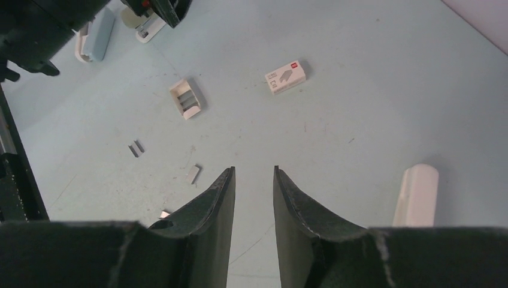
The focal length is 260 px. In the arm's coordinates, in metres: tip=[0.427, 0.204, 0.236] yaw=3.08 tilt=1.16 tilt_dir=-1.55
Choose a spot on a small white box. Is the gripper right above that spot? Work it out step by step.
Small white box: at (288, 76)
Where the gripper would land: (282, 196)
Gap right in the image: about 0.015 m
Gap up in the image: about 0.171 m
Image right, in the arm's axes = (cos(yaw), sin(yaw)) = (cos(3.08), sin(3.08)) = (-0.998, 0.062)
Image up, in the arm's axes = (-sin(yaw), cos(yaw)) = (-0.062, -0.998)
Move = gap right * image right + gap up * image up = 0.015 * (-0.998, 0.062) + 0.171 * (-0.062, -0.998) = (-0.026, -0.170) m
Goal = tip + move = (0.427, 0.204) + (-0.026, -0.170) = (0.401, 0.034) m
Distance to move = sqrt((-0.026)^2 + (-0.170)^2) = 0.172 m
Lined up (within 0.02 m)? 0.172 >= 0.02, so no
